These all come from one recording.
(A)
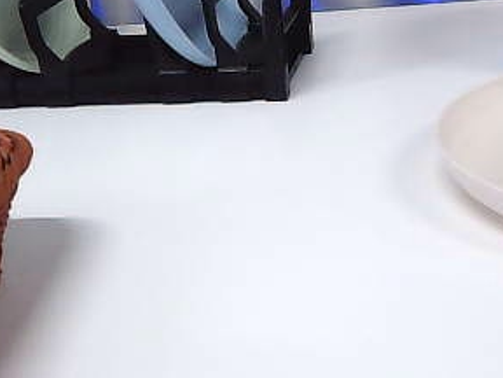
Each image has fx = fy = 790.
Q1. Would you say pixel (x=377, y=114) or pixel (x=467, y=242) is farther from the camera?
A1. Between pixel (x=377, y=114) and pixel (x=467, y=242), the more distant from the lens is pixel (x=377, y=114).

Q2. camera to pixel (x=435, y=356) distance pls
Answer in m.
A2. In camera coordinates, pixel (x=435, y=356) has a depth of 0.303 meters.

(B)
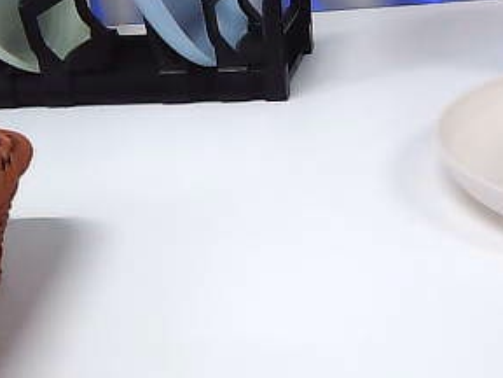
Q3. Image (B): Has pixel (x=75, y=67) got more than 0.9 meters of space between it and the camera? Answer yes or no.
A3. no

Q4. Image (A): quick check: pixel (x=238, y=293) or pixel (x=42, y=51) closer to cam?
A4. In the depth comparison of pixel (x=238, y=293) and pixel (x=42, y=51), the closer one is pixel (x=238, y=293).

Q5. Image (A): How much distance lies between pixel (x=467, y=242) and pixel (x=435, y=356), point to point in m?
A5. Measured in 3D, the distance from pixel (x=467, y=242) to pixel (x=435, y=356) is 0.087 meters.

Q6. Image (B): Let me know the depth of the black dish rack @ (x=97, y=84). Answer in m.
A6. Along the camera's viewing axis, the black dish rack @ (x=97, y=84) is 0.610 meters out.

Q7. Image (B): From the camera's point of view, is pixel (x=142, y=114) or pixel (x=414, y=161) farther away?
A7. Out of pixel (x=414, y=161) and pixel (x=142, y=114), the one further from the camera is pixel (x=142, y=114).

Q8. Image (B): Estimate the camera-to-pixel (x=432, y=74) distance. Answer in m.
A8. Pixel (x=432, y=74) lies at roughly 0.590 meters from the camera.

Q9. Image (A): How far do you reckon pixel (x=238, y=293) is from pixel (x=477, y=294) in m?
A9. The distance from pixel (x=238, y=293) to pixel (x=477, y=294) is 0.105 meters.

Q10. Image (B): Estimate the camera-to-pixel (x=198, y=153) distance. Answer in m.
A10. In camera coordinates, pixel (x=198, y=153) has a depth of 0.510 meters.

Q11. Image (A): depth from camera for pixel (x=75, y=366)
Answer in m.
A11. Looking through the camera, pixel (x=75, y=366) is about 0.321 meters away.

